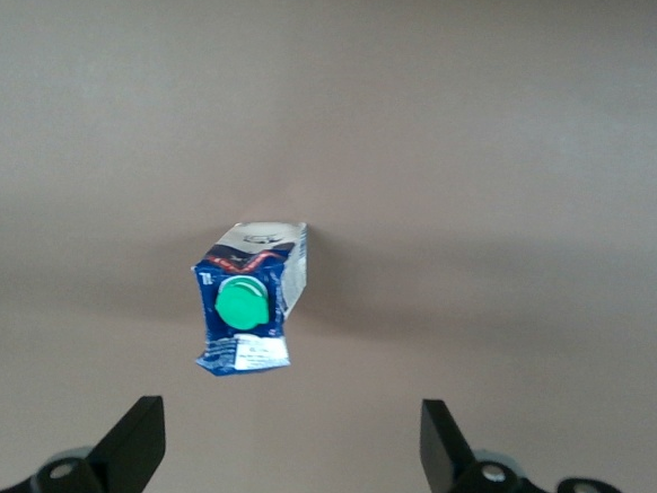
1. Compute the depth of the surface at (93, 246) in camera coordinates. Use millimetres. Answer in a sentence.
From the lens, the surface at (93, 246) is about 469 mm away.
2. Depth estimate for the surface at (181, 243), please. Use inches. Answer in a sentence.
Relative to the camera, the surface at (181, 243) sits at a depth of 18.4 in.
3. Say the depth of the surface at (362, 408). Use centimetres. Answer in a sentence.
In camera coordinates, the surface at (362, 408) has a depth of 50.2 cm.
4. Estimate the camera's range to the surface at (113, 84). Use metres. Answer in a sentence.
From where the picture was taken, the surface at (113, 84) is about 0.435 m away.
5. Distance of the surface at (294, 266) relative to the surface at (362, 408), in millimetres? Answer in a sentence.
Going straight from the surface at (362, 408) to the surface at (294, 266) covers 233 mm.
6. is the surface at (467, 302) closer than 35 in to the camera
Yes.
